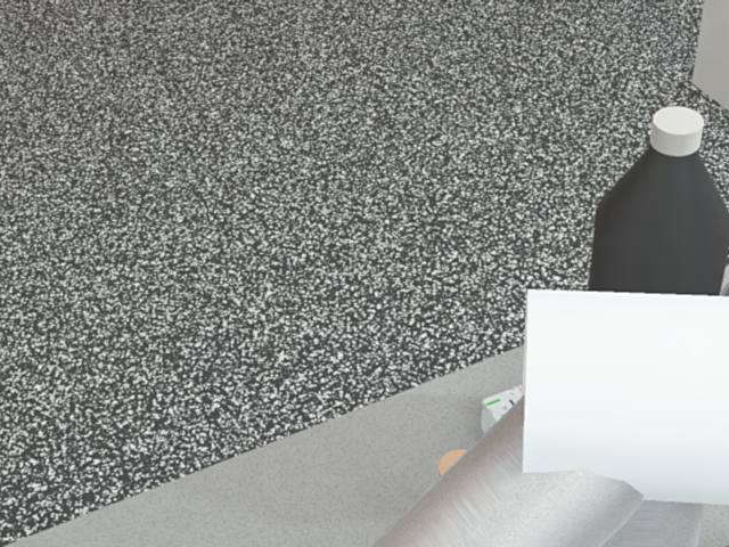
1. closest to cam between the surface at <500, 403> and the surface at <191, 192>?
The surface at <500, 403>.
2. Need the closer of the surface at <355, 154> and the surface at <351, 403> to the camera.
The surface at <351, 403>.
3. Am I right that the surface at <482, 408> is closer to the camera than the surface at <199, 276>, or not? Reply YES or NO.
YES.
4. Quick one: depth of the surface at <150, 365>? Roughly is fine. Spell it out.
One hundred ninety-two centimetres.
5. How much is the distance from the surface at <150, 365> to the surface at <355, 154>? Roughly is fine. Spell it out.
Sixty-six centimetres.
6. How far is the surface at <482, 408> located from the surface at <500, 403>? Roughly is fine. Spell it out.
Two centimetres.
